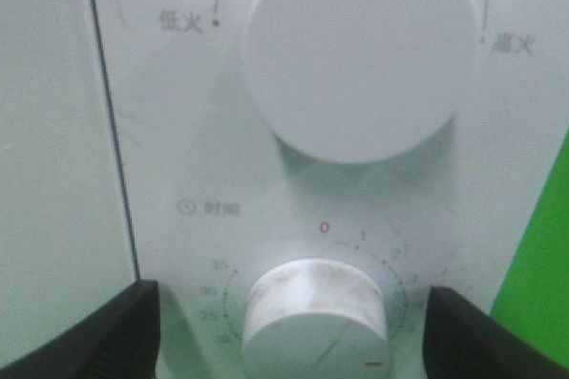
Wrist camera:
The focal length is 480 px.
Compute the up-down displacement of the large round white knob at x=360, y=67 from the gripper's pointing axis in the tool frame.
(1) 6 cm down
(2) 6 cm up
(2)
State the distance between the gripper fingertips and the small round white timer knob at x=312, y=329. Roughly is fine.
1 cm.
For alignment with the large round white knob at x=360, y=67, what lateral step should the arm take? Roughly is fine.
1 cm to the right.
